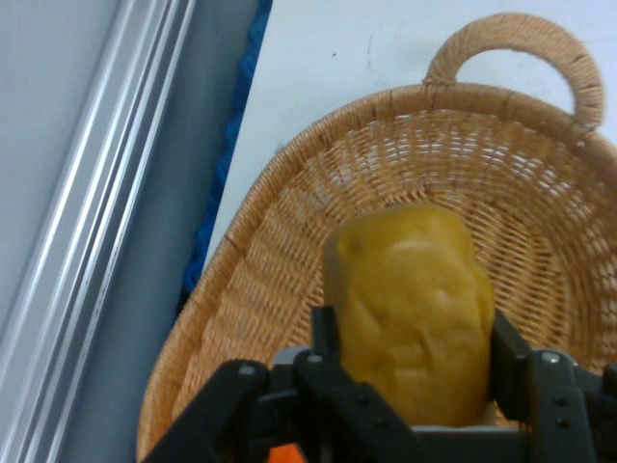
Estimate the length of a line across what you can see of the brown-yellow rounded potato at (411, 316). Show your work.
Actual size ≈ 4.3 cm
Endpoints: (338, 320), (493, 312)
Size in pixels = √((493 - 338)² + (320 - 312)²) = 155 px
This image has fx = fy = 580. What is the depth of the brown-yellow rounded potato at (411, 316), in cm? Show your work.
Depth = focal length × actual size / size in pixels = 580 × 4.3 / 155 = 16.1 cm
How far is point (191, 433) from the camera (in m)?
0.108
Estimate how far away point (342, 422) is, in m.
0.106
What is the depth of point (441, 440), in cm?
11.0
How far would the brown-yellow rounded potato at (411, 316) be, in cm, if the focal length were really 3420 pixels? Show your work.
Depth = focal length × actual size / size in pixels = 3420 × 4.3 / 155 = 94.9 cm
